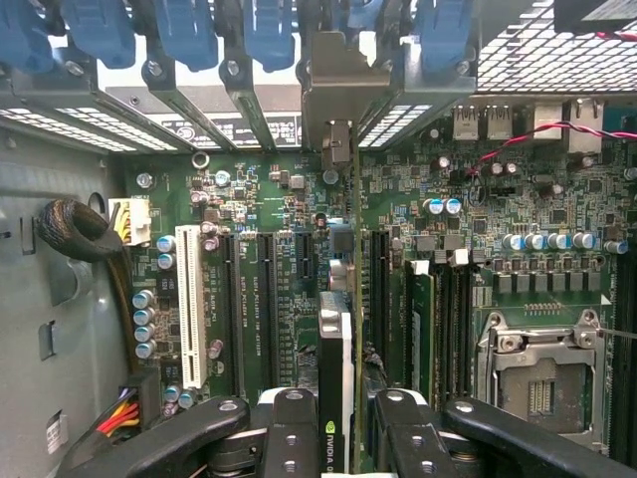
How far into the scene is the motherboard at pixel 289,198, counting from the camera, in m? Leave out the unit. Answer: 0.214
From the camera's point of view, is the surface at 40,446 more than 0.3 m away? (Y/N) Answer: N
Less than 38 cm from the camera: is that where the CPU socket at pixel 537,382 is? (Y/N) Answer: Y
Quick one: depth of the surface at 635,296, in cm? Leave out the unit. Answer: 22.4
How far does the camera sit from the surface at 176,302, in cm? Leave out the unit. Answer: 21.5
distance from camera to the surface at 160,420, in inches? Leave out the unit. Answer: 8.2
